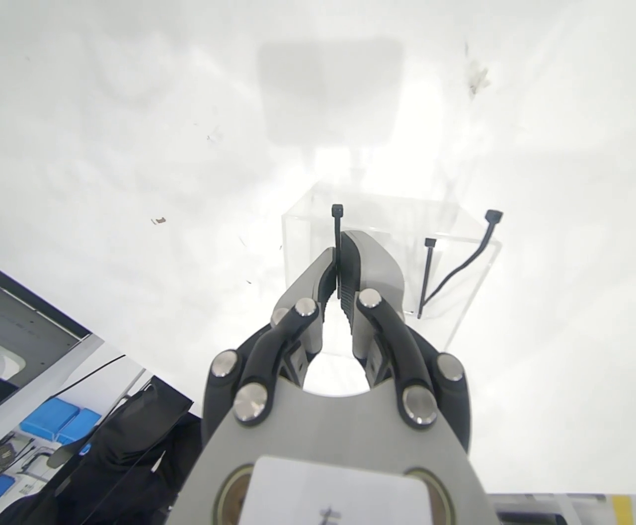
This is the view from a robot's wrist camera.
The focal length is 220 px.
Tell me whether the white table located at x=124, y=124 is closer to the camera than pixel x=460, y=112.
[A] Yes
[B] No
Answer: B
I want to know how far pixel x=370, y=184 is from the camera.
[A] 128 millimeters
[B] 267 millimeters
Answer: A
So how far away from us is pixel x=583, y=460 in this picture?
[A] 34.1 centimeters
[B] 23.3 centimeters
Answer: B
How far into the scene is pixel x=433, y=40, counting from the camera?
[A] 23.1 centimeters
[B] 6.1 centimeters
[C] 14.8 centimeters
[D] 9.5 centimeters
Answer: D
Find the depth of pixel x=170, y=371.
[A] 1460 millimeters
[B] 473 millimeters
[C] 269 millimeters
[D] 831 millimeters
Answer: C
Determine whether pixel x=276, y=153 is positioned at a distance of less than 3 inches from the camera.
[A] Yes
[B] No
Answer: B
